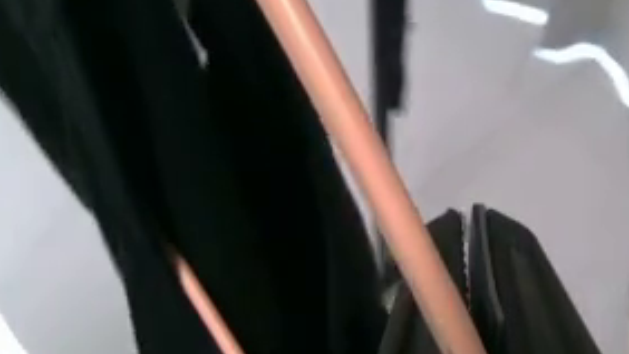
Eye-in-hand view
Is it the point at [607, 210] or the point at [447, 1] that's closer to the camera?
Between the point at [447, 1] and the point at [607, 210], the nearer to the camera turns out to be the point at [607, 210].
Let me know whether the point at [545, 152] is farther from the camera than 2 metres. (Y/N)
N
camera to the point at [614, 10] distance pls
The point at [614, 10] appears at a camera distance of 1.40 metres.
